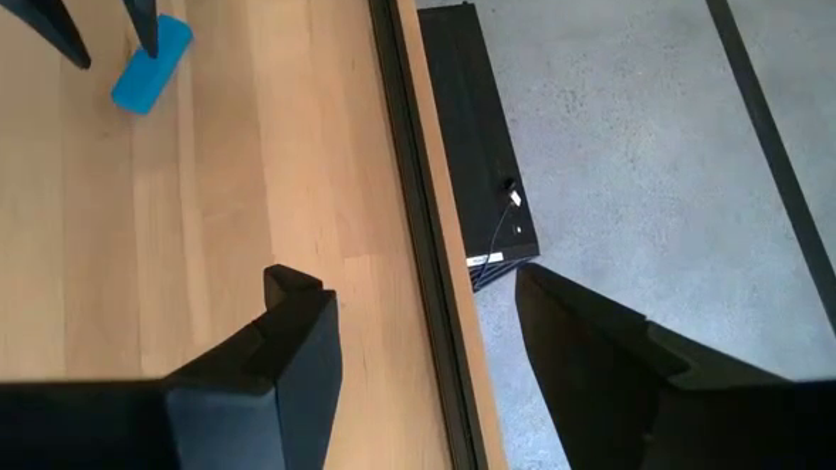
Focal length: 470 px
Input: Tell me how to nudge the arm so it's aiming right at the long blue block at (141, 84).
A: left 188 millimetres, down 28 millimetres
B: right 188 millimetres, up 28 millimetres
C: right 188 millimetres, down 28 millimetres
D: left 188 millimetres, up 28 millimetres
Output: D
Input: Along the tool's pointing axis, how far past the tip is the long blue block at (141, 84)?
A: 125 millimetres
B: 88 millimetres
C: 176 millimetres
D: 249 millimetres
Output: D
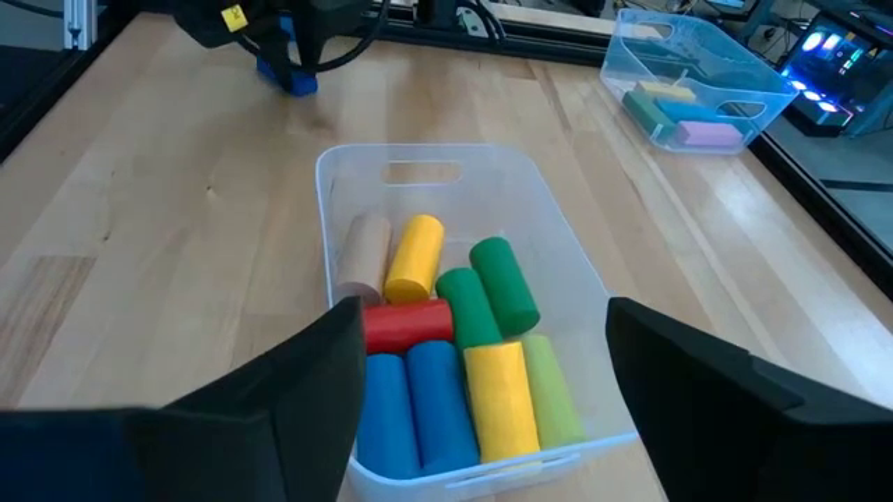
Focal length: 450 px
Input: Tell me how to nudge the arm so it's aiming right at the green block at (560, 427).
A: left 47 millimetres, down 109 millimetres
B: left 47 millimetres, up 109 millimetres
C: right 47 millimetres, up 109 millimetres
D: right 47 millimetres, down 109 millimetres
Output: D
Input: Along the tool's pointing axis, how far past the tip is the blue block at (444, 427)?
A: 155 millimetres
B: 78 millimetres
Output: B
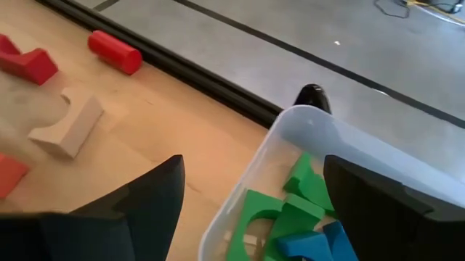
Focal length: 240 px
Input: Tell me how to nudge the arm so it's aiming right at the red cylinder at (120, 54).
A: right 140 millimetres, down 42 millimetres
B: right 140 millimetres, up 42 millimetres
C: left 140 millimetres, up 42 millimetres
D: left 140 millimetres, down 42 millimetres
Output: C
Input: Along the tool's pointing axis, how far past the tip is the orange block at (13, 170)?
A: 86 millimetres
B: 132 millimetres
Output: A
